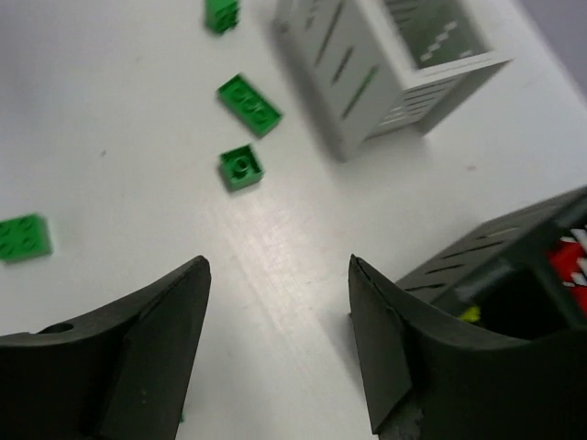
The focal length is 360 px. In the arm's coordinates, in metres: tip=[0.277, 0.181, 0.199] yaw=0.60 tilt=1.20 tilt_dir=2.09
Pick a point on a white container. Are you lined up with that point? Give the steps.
White container: at (390, 64)
Where the gripper would land, going straight down: (242, 303)
Offset right in the image ≈ 0.087 m
Offset up in the image ≈ 0.161 m
Image right, in the arm's axes = (cos(yaw), sin(yaw)) = (cos(0.60), sin(0.60)) = (0.825, 0.565)
Image up, in the arm's axes = (-sin(yaw), cos(yaw)) = (-0.565, 0.825)
Move = offset right × image right + offset up × image up = 0.087 × (0.825, 0.565) + 0.161 × (-0.565, 0.825) = (-0.019, 0.182) m
New position = tip + move = (0.277, 0.181) + (-0.019, 0.182) = (0.258, 0.363) m
Length of the move = √((-0.019)² + 0.182²) = 0.183 m
Lined up (within 0.02 m)? 0.183 ≥ 0.02, so no
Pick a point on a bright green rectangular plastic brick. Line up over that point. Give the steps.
Bright green rectangular plastic brick: at (237, 93)
Where the gripper would land, going straight down: (242, 303)
Offset right in the image ≈ -0.018 m
Offset up in the image ≈ 0.206 m
Image right, in the arm's axes = (cos(yaw), sin(yaw)) = (cos(0.60), sin(0.60)) = (0.825, 0.565)
Image up, in the arm's axes = (-sin(yaw), cos(yaw)) = (-0.565, 0.825)
Move = offset right × image right + offset up × image up = -0.018 × (0.825, 0.565) + 0.206 × (-0.565, 0.825) = (-0.131, 0.160) m
New position = tip + move = (0.277, 0.181) + (-0.131, 0.160) = (0.146, 0.341) m
Length of the move = √((-0.131)² + 0.160²) = 0.207 m
Lined up to begin with (within 0.02 m)? 0.207 ≥ 0.02, so no
